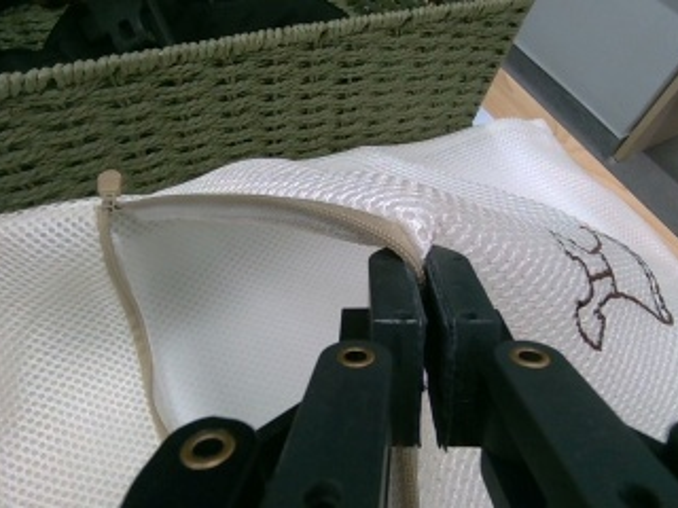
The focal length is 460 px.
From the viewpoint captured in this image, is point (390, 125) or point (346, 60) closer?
point (346, 60)

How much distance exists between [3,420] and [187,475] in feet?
0.65

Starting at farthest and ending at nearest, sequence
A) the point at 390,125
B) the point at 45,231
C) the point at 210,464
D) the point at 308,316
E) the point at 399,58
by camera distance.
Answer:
the point at 390,125 → the point at 399,58 → the point at 308,316 → the point at 45,231 → the point at 210,464

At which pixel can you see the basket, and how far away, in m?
(244, 104), 0.257 m

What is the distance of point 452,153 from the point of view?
33.6 centimetres

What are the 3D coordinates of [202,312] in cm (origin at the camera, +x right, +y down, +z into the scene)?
(-6.7, 2.9, 23.5)

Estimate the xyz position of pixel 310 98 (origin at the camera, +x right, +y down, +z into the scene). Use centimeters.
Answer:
(-1.7, -9.3, 27.5)

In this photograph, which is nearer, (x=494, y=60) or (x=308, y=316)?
(x=308, y=316)

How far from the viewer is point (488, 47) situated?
317mm

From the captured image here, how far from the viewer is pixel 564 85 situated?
1376 mm

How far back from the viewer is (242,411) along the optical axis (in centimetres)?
22.5

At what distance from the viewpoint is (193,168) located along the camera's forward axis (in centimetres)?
27.4

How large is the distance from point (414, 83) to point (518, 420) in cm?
28.6

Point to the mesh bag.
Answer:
(244, 318)

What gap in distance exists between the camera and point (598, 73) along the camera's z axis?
50.03 inches

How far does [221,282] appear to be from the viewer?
0.24 m

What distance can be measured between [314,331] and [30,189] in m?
0.15

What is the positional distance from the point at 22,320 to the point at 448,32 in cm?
27.9

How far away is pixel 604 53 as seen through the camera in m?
1.23
